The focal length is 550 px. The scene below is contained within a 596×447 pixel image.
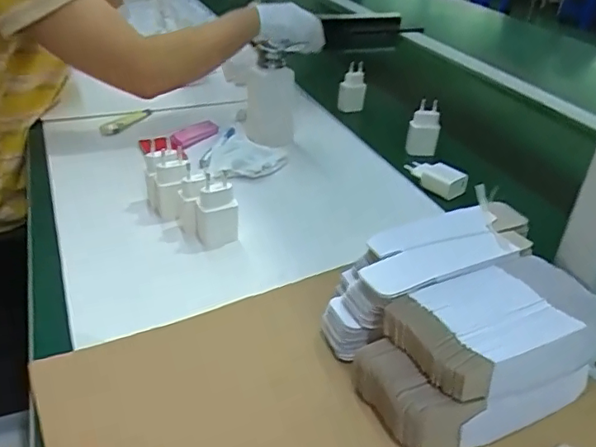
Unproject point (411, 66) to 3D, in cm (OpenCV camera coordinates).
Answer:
(31.2, -43.2, 150.0)

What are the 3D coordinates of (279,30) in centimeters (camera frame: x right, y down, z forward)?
(-2.9, -30.7, 86.6)

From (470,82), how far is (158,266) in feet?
4.30

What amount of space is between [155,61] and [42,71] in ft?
0.50

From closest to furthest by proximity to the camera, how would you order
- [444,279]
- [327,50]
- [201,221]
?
[444,279] → [201,221] → [327,50]

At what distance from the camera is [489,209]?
0.50m

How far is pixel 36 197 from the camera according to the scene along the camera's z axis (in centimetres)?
77.7

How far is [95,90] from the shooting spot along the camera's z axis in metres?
0.75

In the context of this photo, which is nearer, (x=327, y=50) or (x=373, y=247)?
(x=373, y=247)

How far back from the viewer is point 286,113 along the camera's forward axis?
81.9cm

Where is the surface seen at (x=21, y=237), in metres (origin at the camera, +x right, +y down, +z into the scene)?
(-0.349, 0.018, 0.688)

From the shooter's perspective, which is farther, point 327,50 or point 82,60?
point 327,50

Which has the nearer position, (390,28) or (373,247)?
(373,247)

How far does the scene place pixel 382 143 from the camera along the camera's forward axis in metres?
1.68

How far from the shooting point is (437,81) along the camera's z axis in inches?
62.06

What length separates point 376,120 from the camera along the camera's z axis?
1617 mm

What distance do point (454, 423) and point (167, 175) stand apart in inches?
14.61

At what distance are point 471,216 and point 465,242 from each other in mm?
42

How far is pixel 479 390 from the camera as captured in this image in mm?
360

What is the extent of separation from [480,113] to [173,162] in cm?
133.5

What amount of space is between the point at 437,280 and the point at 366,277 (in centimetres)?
5.4

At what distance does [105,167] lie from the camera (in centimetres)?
72.1

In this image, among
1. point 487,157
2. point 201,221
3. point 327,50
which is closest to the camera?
point 201,221
